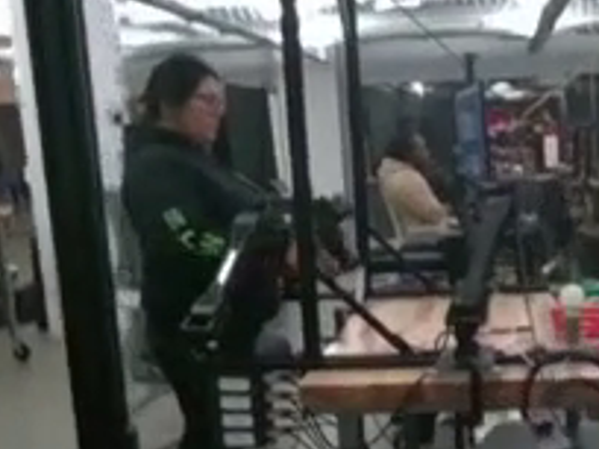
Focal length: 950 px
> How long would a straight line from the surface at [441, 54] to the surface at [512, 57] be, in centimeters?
34.8cm.
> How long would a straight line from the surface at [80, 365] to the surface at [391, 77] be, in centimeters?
415.3cm.
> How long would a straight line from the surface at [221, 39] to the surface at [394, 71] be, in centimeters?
83.7cm.
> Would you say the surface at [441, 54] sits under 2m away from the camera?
No.
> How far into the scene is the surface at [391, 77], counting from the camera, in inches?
190.0in.
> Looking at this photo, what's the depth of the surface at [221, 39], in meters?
4.784m.
